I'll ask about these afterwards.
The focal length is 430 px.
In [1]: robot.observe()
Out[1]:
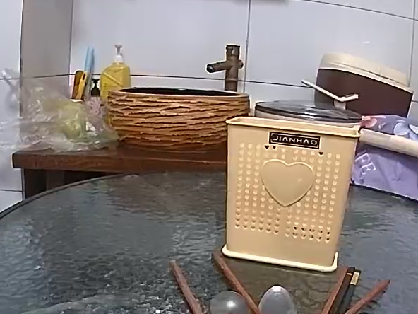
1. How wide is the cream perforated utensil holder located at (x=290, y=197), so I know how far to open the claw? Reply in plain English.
Side to side, the width of the cream perforated utensil holder located at (x=290, y=197) is about 0.132 m.
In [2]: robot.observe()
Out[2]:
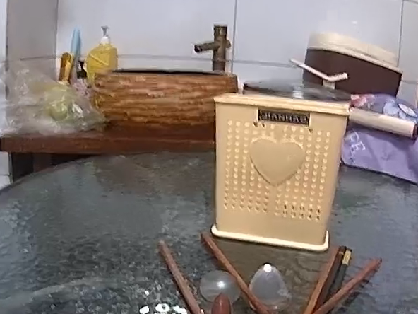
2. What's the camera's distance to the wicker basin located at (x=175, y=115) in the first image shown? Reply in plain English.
The range from the camera to the wicker basin located at (x=175, y=115) in the first image shown is 1.008 m.
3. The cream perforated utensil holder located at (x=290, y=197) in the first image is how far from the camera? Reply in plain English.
The distance between the lens and the cream perforated utensil holder located at (x=290, y=197) in the first image is 0.461 m.
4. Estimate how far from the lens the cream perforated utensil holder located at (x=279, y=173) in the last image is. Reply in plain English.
The estimated depth of the cream perforated utensil holder located at (x=279, y=173) in the last image from the camera is 0.454 m.
